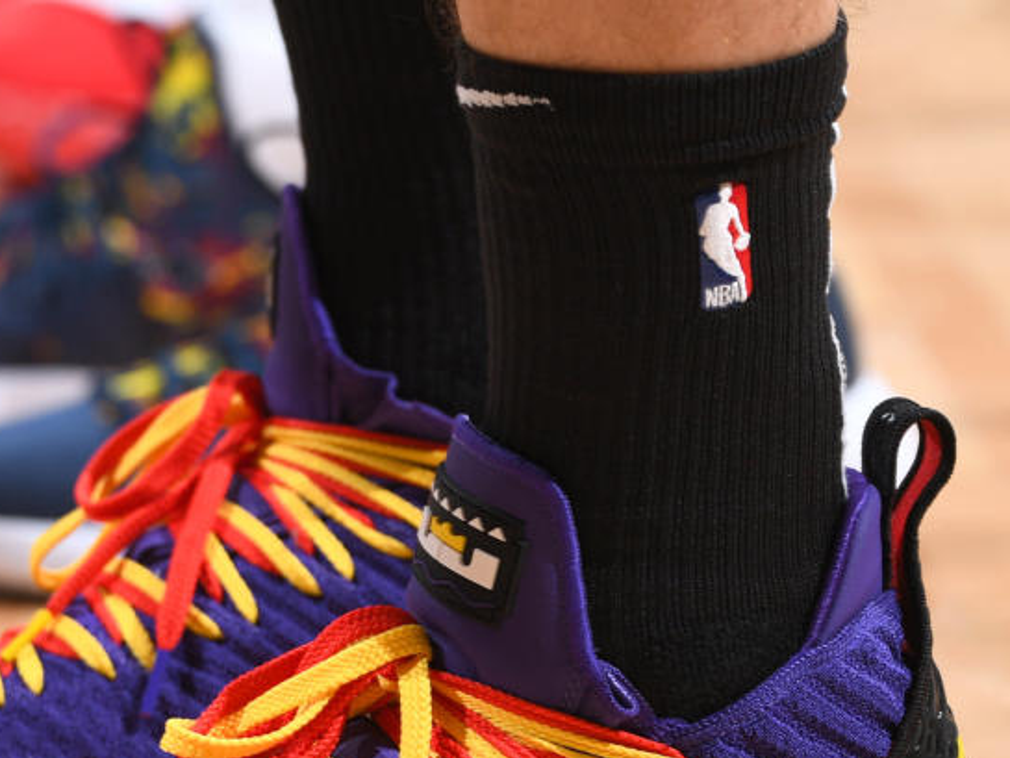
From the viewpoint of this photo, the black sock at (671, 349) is 1.065 meters away.
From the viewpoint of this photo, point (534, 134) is 1.051 meters away.
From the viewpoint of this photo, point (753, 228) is 1.060 meters away.
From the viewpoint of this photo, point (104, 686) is 1.222 meters away.
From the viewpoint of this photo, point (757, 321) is 1.071 meters away.
